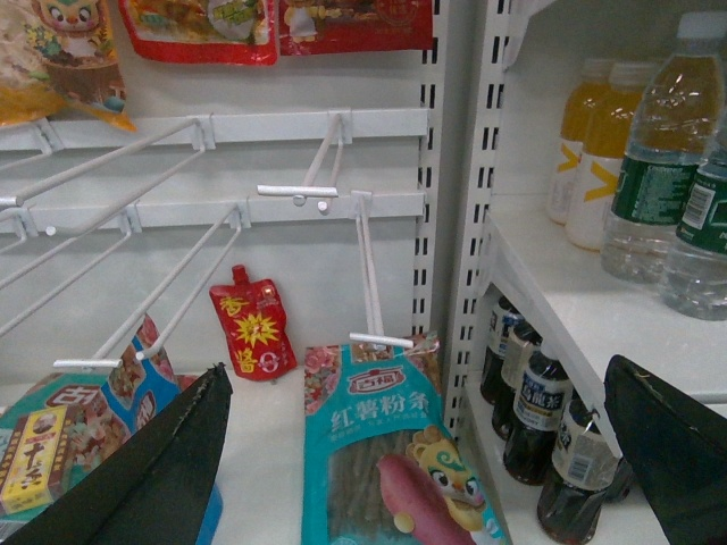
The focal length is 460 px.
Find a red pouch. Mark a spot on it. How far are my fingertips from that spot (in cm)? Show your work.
Where the fingertips would meet: pixel (411, 386), depth ≈ 10.0 cm
Red pouch: pixel (251, 312), depth ≈ 63.6 cm
Ahead = object depth − fingertip depth = 63.6 − 10.0 = 53.6 cm
Right of the fingertips ≈ -17.6 cm
Down from the fingertips ≈ 1.8 cm
Distance = √(ahead² + right² + down²) = √(53.6² + (-17.6)² + 1.8²) = 56.4 cm
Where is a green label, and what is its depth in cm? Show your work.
Pixel: (652, 190)
Edge pixels: (648, 224), (657, 164)
Apparent size = √((657 − 648)² + (224 − 164)²) = 61 px
Actual size ≈ 5.2 cm
Depth = focal length × actual size / apparent size = 460 × 5.2 / 61 = 39.2 cm
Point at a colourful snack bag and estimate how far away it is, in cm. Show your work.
Pixel: (170, 31)
Edge pixels: (128, 32), (274, 32)
Apparent size = 274 − 128 = 146 px
Actual size ≈ 13.9 cm
Depth = focal length × actual size / apparent size = 460 × 13.9 / 146 = 43.8 cm
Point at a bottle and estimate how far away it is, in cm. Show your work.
Pixel: (607, 133)
Edge pixels: (575, 244), (633, 61)
Apparent size = √((633 − 575)² + (244 − 61)²) = 192 px
Actual size ≈ 18.3 cm
Depth = focal length × actual size / apparent size = 460 × 18.3 / 192 = 43.8 cm
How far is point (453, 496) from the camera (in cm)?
46.1
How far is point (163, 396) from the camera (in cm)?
42.9
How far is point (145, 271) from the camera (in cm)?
60.2
